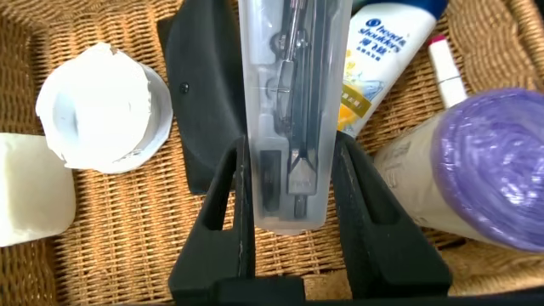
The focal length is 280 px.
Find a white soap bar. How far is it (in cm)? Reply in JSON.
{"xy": [36, 179], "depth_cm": 21.6}
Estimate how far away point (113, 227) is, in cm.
24.4
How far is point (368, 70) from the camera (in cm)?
20.0
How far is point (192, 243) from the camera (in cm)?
7.2
